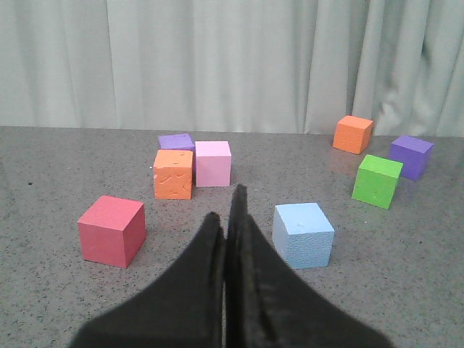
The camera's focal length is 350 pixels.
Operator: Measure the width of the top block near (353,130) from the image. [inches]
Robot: Maybe 3 inches.
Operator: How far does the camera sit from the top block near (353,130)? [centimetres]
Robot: It's roughly 76 centimetres from the lens.
